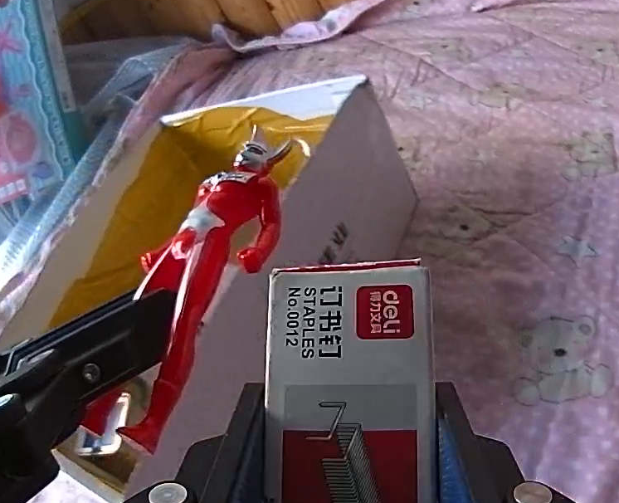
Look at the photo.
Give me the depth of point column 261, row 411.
Point column 261, row 411 sits about 4 in away.
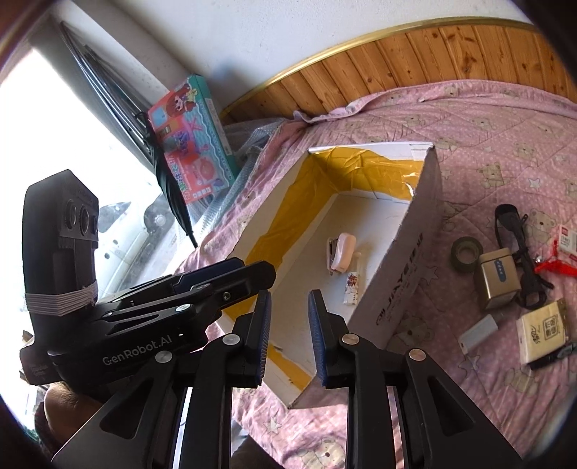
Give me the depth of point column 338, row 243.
Point column 338, row 243 sits about 13 in away.
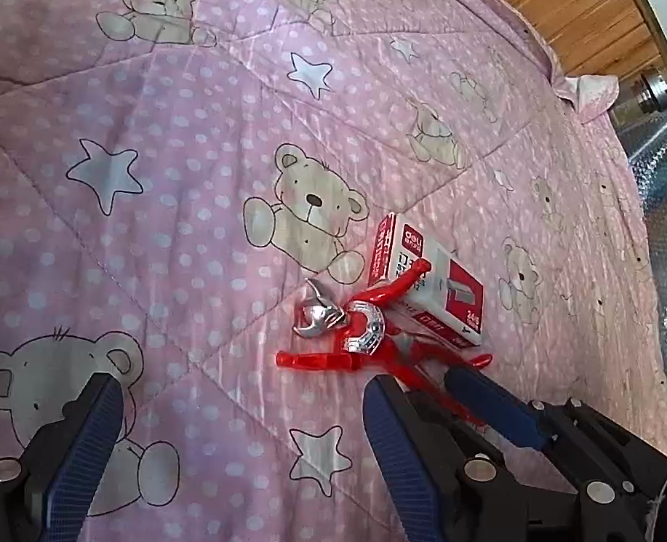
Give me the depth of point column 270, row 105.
Point column 270, row 105 sits about 8 in away.
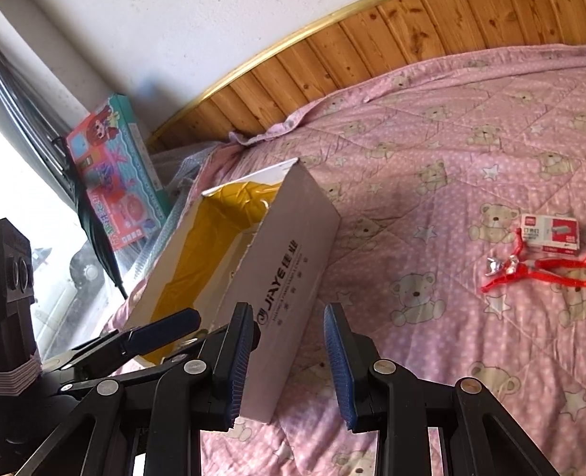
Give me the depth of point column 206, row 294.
Point column 206, row 294 sits about 19 in away.
